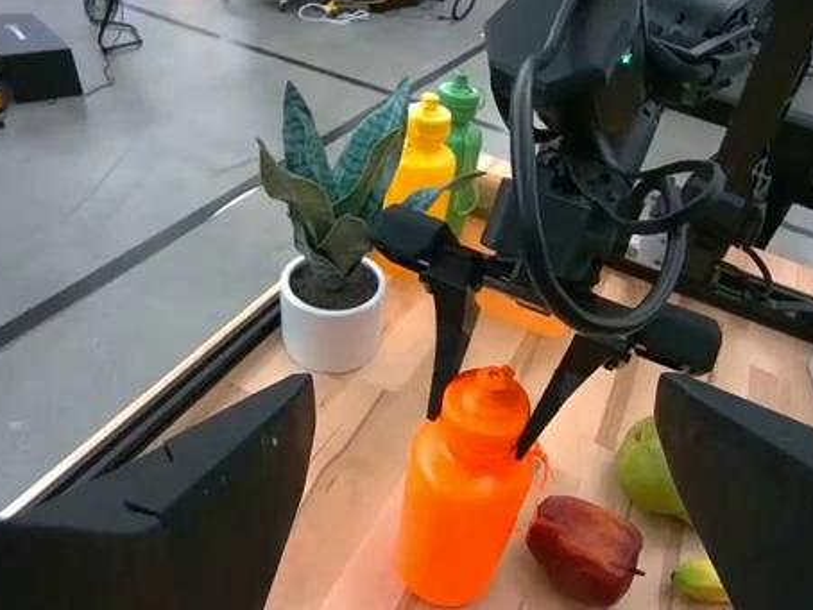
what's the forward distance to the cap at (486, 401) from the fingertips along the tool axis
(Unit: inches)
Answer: The cap at (486, 401) is 6.3 in ahead.
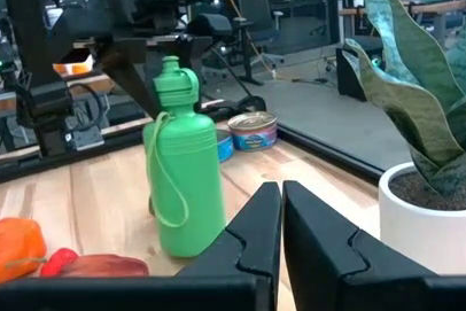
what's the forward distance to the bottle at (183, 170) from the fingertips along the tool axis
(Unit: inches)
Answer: The bottle at (183, 170) is 8.6 in ahead.
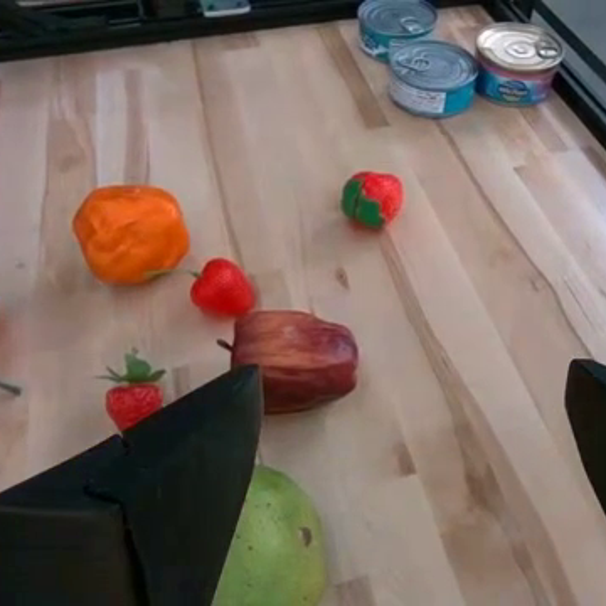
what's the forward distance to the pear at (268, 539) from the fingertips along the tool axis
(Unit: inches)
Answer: The pear at (268, 539) is 3.6 in ahead.
